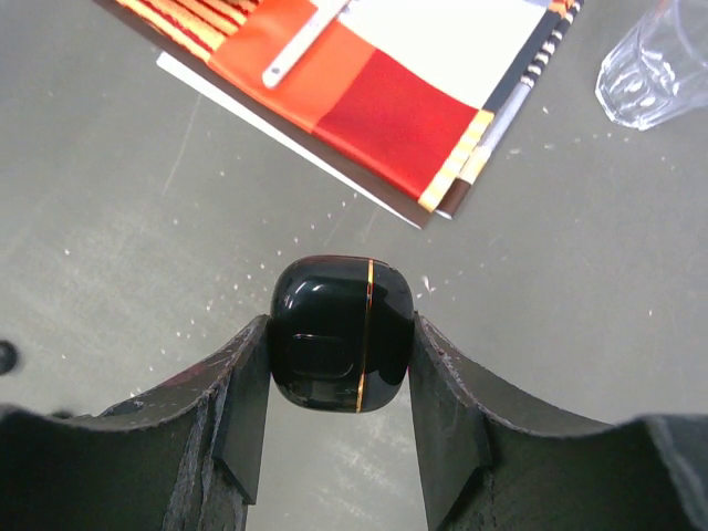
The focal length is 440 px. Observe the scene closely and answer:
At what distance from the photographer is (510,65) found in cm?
32.2

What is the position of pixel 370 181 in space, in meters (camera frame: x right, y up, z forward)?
(0.012, 0.064, 0.318)

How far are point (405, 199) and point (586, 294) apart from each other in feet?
0.501

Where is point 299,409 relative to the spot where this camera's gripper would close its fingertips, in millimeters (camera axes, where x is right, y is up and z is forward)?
(-34, -78, 153)

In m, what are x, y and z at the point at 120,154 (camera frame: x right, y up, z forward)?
(-0.169, 0.083, 0.311)

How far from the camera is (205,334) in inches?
11.94

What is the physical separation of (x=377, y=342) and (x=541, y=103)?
287 mm

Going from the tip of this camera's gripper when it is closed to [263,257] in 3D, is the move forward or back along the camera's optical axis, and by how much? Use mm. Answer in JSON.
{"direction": "forward", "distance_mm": 161}

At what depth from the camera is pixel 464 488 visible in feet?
0.251

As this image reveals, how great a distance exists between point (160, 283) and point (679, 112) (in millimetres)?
380

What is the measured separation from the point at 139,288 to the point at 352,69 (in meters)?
0.221

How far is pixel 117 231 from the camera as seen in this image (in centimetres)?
30.6

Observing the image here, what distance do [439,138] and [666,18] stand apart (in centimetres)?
15.4

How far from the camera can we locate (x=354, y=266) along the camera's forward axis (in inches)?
5.14

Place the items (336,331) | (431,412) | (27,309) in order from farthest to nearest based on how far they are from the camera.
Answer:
1. (27,309)
2. (336,331)
3. (431,412)

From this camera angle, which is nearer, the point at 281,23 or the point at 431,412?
the point at 431,412

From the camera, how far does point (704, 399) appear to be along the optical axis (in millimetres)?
318

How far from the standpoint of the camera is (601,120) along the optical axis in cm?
33.3

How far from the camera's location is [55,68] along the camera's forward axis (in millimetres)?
314

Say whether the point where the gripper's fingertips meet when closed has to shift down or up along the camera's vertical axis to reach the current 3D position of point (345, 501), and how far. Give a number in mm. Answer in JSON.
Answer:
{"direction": "down", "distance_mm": 141}

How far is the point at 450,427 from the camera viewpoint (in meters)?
0.086

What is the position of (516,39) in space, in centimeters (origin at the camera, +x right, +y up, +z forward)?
(12.3, 17.4, 32.4)

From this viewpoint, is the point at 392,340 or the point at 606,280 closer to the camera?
the point at 392,340

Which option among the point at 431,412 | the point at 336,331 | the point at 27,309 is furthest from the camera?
the point at 27,309

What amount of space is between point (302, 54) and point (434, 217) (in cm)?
15.3

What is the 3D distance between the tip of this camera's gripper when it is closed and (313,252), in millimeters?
168

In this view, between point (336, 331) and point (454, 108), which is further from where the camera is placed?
point (454, 108)
